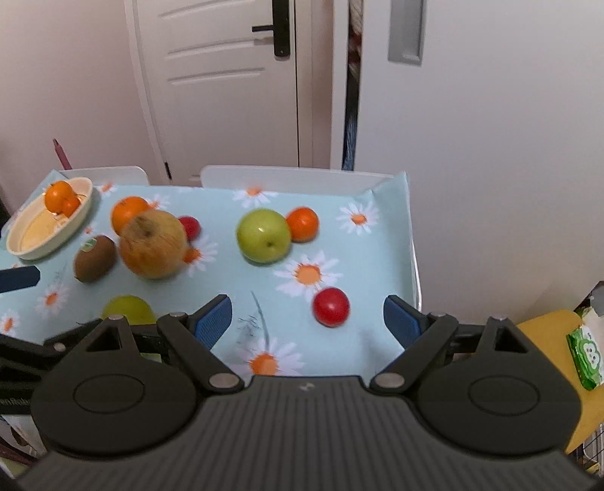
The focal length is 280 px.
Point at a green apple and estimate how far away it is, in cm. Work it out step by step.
Pixel: (263, 232)
Edges: (254, 210), (272, 261)
Apparent span = √((272 − 254)² + (261 − 210)²) = 54 px
Physical span ≈ 5.4 cm
Distance from the camera = focal length × physical span / apparent span = 280 × 5.4 / 54 = 28.0 cm
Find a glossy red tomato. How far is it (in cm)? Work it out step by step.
Pixel: (330, 304)
Edges: (331, 287), (331, 327)
Apparent span = 327 − 287 = 40 px
Physical span ≈ 3.4 cm
Distance from the camera = focal length × physical span / apparent span = 280 × 3.4 / 40 = 23.8 cm
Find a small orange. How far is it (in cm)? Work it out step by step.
Pixel: (302, 220)
Edges: (298, 207), (308, 240)
Apparent span = √((308 − 298)² + (240 − 207)²) = 34 px
Physical span ≈ 3.7 cm
Distance from the camera = focal length × physical span / apparent span = 280 × 3.7 / 34 = 30.5 cm
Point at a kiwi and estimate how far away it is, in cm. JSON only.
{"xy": [97, 256], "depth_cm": 25.8}
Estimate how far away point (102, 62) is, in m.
0.842
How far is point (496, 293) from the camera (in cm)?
58.8
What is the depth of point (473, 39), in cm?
25.7
